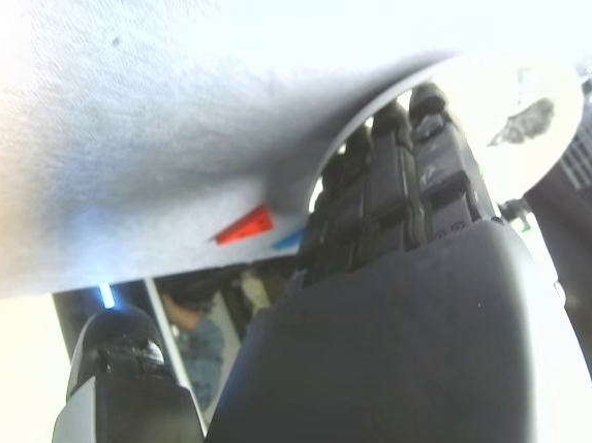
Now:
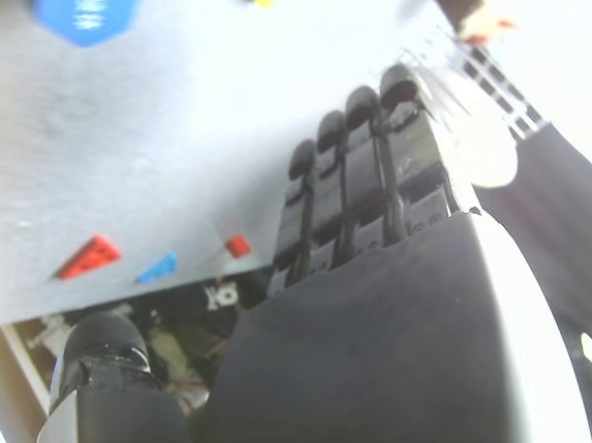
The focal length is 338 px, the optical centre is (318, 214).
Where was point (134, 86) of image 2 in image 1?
[382, 32]
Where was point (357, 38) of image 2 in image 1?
out of view
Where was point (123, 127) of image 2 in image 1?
[343, 88]
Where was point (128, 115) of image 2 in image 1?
[355, 72]
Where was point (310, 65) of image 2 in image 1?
[567, 23]
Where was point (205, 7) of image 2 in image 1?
out of view
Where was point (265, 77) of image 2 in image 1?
[513, 35]
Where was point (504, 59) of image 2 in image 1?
out of view
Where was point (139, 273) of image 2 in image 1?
[278, 241]
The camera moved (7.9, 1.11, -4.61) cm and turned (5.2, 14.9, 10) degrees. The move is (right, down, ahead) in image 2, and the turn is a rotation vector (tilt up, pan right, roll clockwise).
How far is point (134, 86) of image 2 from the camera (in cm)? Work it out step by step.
Same point in image 1: (382, 32)
Lens distortion: small
Corrected for the turn = (382, 32) rotated by (-5.2, -14.9, -10) degrees = (264, 70)
Parallax in x = 264 − 134 = 130 px
Pixels from centre = 264 − 318 = -54 px
Depth = (focal length × move right − pixels from centre × move ahead) ÷ parallax = (338 × 7.9 − (-54) × (-4.61)) ÷ 130 = (2670.2 − 248.94) ÷ 130 = 2421.26 ÷ 130 = 18.6 cm
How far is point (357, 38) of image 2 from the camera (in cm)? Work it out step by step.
Same point in image 1: out of view, so can't triangulate
Depth ≈ 30.2 cm
